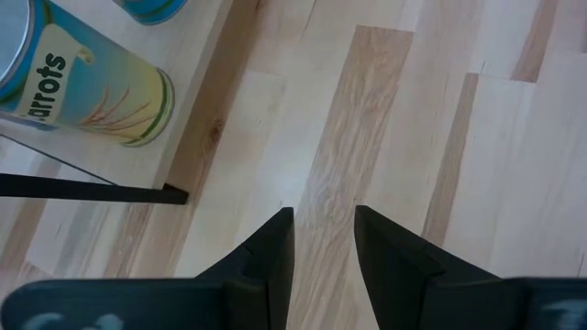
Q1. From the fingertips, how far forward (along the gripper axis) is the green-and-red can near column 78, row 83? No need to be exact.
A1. 3 inches

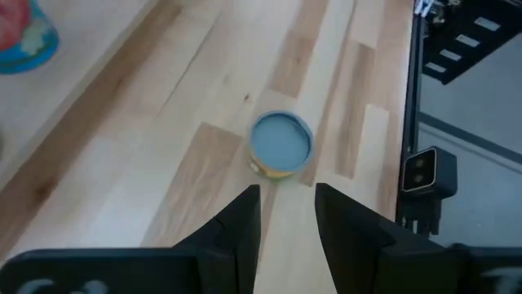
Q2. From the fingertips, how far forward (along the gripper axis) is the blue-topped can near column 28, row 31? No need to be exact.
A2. 5 inches

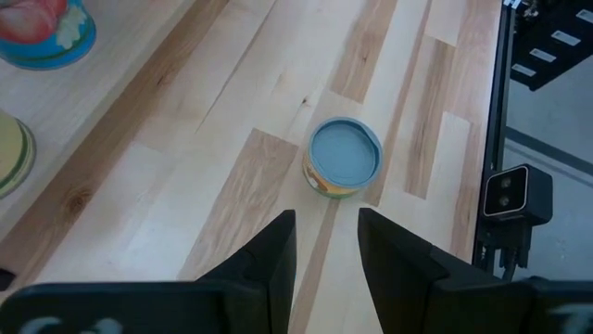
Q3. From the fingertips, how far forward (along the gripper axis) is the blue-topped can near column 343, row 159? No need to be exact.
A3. 6 inches

